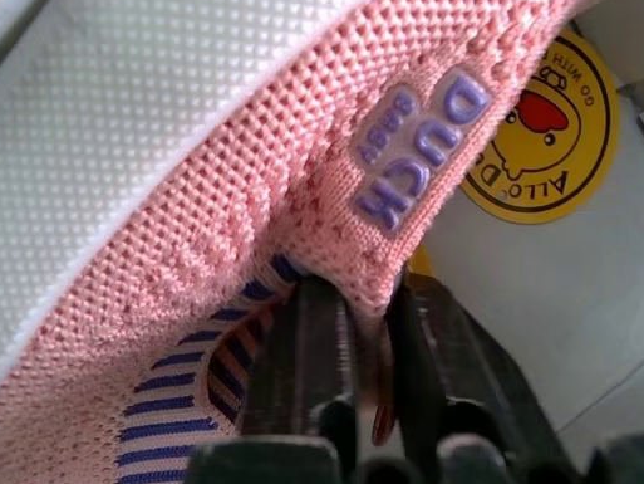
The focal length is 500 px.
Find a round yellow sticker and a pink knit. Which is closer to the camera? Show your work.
Round yellow sticker: pixel (545, 161), depth ≈ 12.8 cm
Pink knit: pixel (266, 189), depth ≈ 6.9 cm
Comparison: 6.9 < 12.8
Closer to the camera: pink knit
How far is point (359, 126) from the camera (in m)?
0.071
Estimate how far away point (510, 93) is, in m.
0.072
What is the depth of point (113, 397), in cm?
9.1
